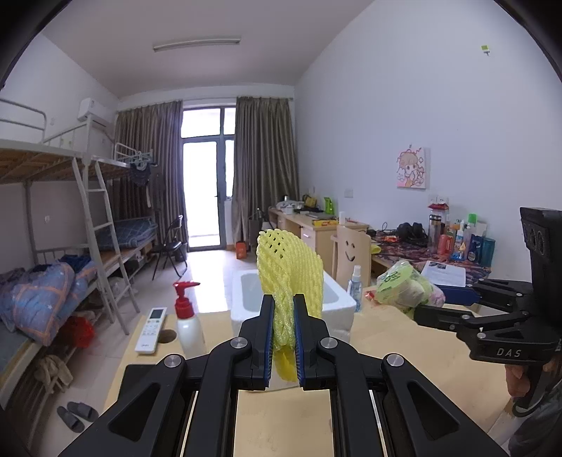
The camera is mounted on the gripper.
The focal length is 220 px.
i need the depth for the spot at (228,173)
Measure in centimeters. Just the number.
Answer:
359
i need the depth for the spot at (229,347)
Measure in centimeters. Just the number.
Answer:
7
i need the depth for the spot at (205,172)
Measure in centimeters. Just the number.
Answer:
350
i need the depth for the spot at (255,243)
Measure in centimeters. Just the number.
Answer:
344
i need the depth for the spot at (201,92)
Measure in centimeters. Just the number.
Answer:
296
i need the depth for the spot at (242,102)
Measure in centimeters. Just the number.
Answer:
317
Along the viewing direction, how far away is the spot at (109,319), in centimeters? Just the number.
Answer:
144
If you measured straight from the spot at (242,102) to the spot at (109,319) with a ruler, what would you get, in centimeters? Just the number.
Answer:
374
